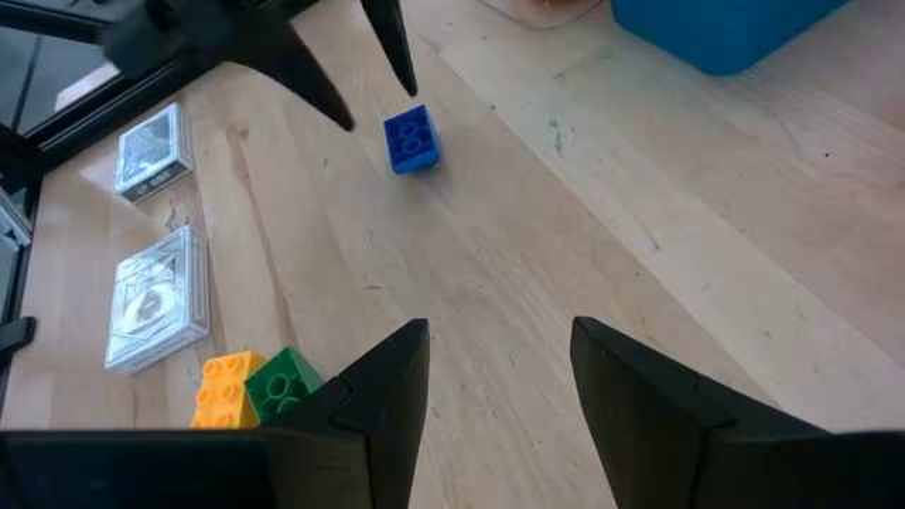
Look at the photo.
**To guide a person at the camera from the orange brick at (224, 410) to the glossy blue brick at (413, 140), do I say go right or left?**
right

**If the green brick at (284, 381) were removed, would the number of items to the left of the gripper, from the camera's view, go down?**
yes

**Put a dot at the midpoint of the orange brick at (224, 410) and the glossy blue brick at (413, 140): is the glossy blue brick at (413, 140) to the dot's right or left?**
right

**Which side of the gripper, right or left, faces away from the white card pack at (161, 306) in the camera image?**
right

